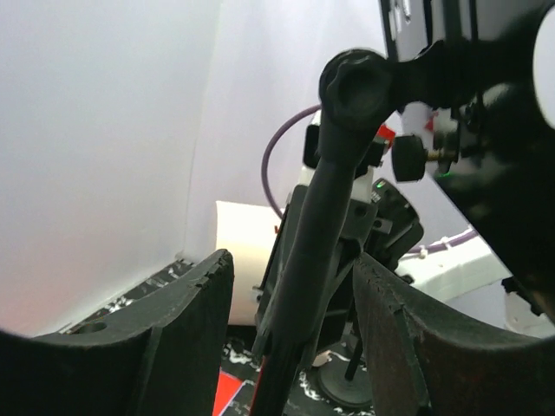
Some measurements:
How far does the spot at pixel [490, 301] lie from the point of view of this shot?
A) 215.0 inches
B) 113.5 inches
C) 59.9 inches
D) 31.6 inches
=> D
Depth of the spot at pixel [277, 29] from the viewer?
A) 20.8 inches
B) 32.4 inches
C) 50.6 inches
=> B
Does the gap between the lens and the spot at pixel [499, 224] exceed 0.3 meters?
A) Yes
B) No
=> B
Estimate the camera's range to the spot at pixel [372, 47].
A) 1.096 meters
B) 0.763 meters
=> B
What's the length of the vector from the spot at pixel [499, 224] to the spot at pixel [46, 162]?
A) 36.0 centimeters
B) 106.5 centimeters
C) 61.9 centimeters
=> C
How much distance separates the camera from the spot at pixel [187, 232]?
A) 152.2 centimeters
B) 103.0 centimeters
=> B
